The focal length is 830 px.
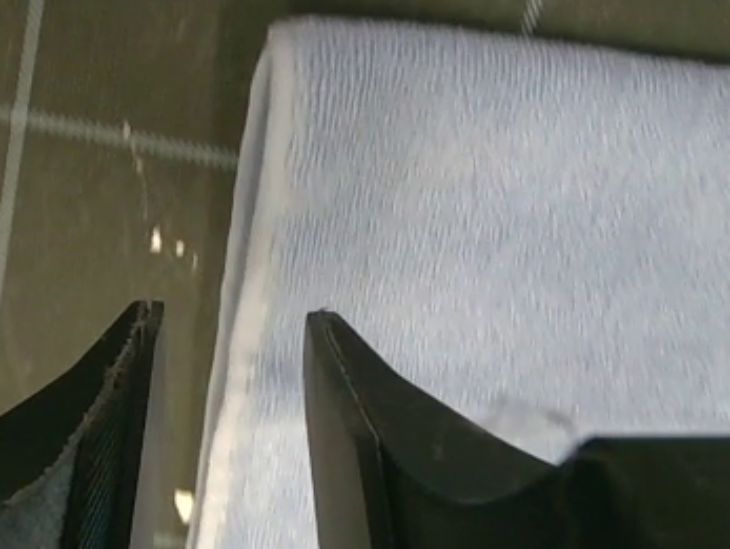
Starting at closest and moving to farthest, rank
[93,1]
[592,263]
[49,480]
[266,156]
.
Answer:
[49,480]
[93,1]
[266,156]
[592,263]

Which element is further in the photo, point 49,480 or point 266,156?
point 266,156

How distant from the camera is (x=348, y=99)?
0.180 meters

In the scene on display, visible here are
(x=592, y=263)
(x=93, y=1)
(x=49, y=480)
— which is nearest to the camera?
(x=49, y=480)

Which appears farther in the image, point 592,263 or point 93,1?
point 592,263

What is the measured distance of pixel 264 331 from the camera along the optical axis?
198 mm

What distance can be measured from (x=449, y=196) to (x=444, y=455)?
0.119 meters

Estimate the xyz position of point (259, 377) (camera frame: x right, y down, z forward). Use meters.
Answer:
(-0.026, 0.025, 0.202)

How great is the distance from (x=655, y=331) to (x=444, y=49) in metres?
0.091

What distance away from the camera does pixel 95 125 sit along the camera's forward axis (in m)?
0.175

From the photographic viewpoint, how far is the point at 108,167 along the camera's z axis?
0.588 feet

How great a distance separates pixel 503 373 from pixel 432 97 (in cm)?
7.5

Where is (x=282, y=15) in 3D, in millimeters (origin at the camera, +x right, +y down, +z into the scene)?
(-18, -55, 174)

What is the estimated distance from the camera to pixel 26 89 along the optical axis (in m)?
0.169

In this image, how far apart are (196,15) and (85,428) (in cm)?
10.9

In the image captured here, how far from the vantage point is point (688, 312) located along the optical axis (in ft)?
0.718

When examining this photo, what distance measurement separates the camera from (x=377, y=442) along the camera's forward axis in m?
0.087

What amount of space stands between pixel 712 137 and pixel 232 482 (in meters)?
0.143

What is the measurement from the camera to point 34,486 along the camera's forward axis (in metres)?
0.068

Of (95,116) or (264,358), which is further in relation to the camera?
(264,358)

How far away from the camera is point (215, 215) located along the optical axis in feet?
0.618

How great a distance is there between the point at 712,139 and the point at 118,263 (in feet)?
0.461

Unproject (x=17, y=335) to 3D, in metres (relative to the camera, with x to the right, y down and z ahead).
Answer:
(-0.084, 0.015, 0.191)
